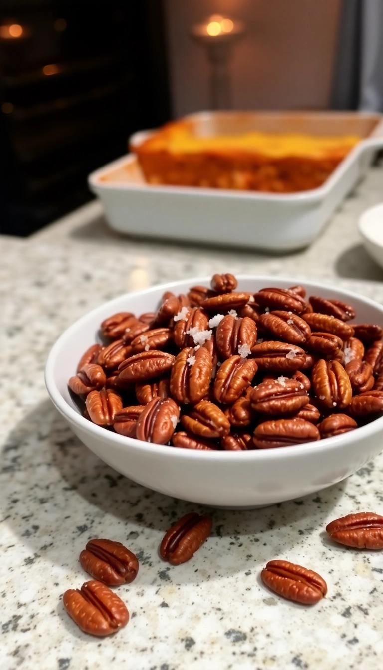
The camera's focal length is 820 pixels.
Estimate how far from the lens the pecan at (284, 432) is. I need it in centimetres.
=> about 39.2 cm
